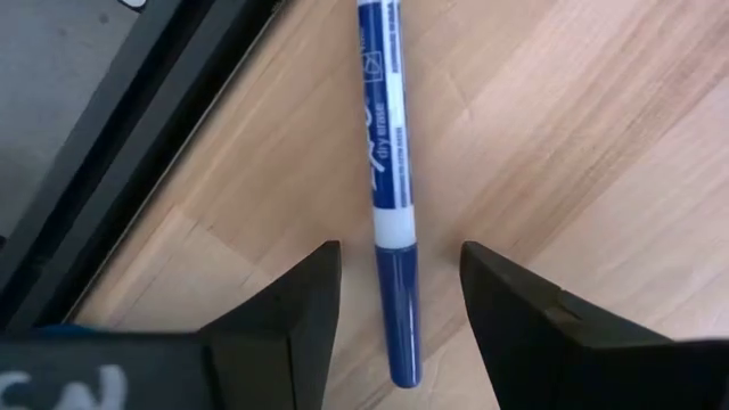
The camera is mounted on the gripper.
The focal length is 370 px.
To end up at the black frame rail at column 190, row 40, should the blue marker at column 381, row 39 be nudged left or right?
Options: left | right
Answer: left
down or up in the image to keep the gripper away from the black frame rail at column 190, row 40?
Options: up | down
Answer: down
